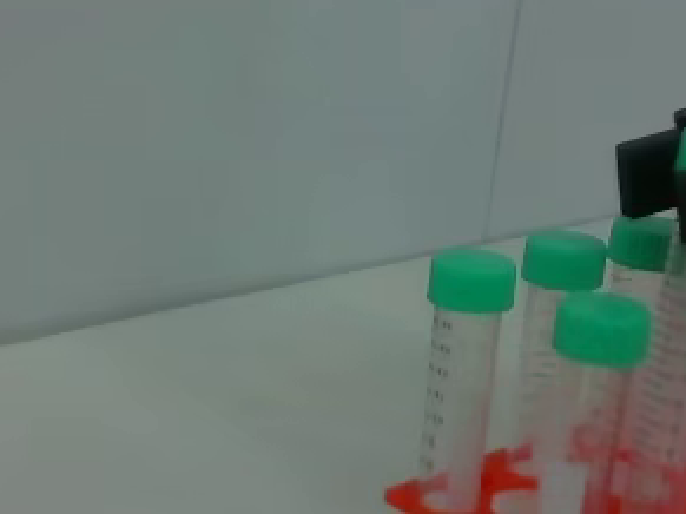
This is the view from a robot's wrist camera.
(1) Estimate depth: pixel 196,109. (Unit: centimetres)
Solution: 60 centimetres.
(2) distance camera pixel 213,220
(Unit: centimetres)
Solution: 63 centimetres.
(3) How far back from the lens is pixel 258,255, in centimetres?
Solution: 66 centimetres.
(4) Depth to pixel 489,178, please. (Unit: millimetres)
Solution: 757 millimetres.
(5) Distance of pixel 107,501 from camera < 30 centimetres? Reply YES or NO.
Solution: NO.
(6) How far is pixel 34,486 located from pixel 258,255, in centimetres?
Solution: 22 centimetres.
